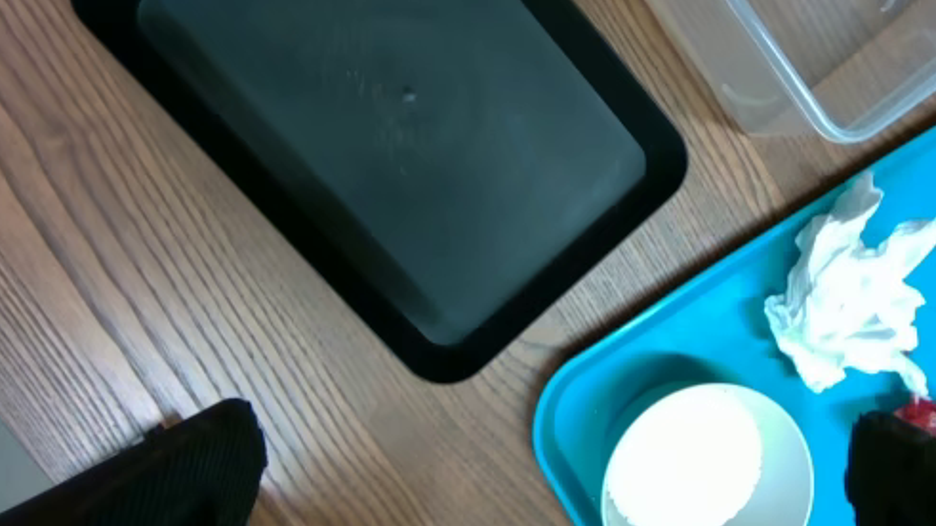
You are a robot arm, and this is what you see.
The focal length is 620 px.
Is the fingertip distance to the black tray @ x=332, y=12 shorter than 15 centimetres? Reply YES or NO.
NO.
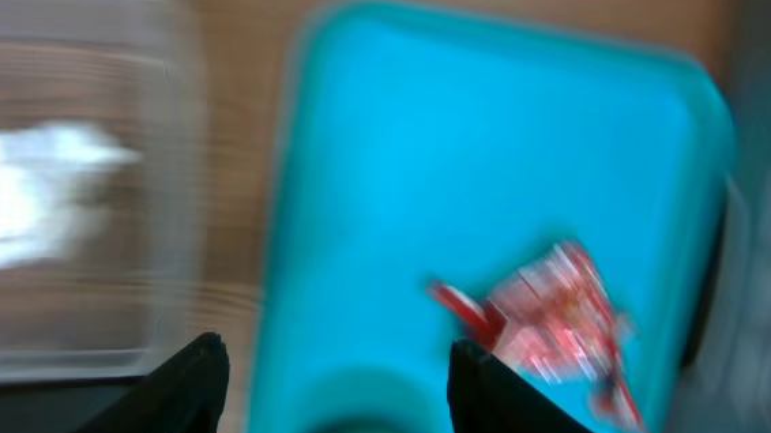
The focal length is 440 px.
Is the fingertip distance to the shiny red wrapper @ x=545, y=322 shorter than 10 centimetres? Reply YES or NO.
NO.
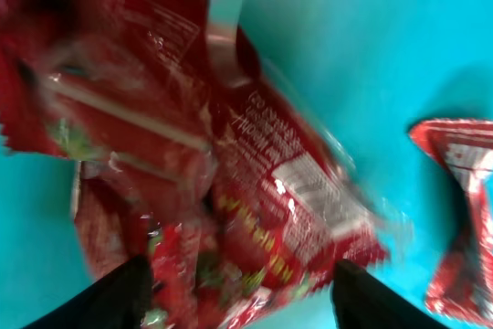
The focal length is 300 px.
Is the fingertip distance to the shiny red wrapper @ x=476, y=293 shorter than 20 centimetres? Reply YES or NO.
YES.
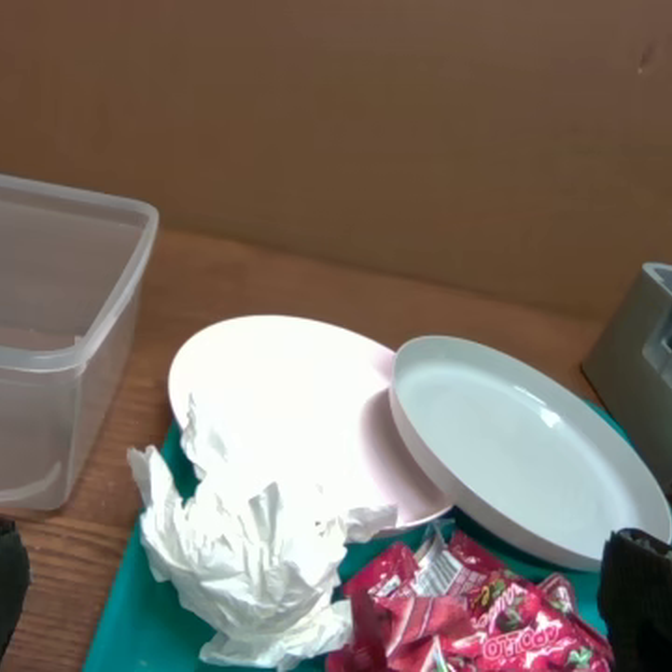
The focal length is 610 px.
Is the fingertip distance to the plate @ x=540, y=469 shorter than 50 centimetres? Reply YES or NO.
YES.
